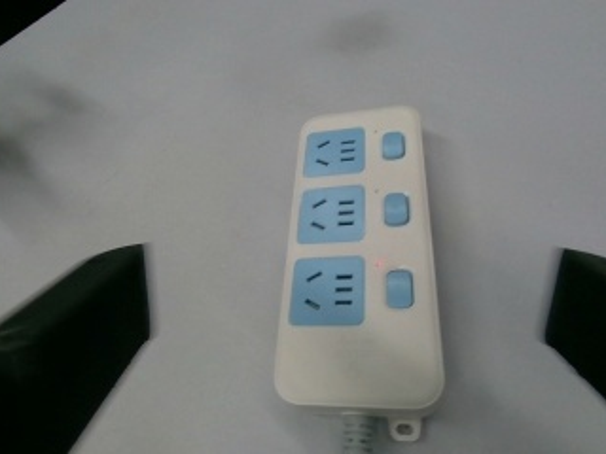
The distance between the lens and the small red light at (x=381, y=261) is 19.1 cm.
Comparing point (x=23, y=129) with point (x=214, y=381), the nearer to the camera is point (x=214, y=381).
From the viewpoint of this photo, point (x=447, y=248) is 21.8 cm away.
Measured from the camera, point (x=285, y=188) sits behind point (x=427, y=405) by 11.1 cm.
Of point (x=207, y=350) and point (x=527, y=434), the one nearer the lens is point (x=527, y=434).
